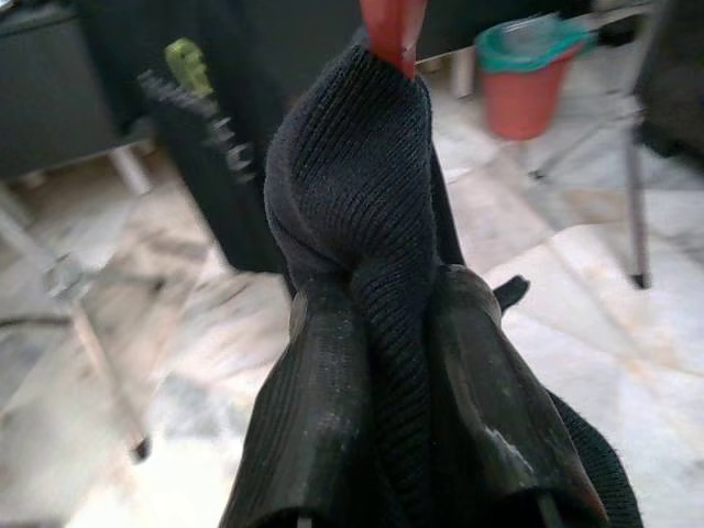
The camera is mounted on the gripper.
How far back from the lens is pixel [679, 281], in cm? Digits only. 92.0
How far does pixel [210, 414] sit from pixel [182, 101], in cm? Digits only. 58.2
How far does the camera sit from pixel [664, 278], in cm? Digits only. 92.5
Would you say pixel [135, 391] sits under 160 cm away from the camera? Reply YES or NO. YES
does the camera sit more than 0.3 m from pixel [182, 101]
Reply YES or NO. YES
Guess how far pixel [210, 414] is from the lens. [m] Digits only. 0.858
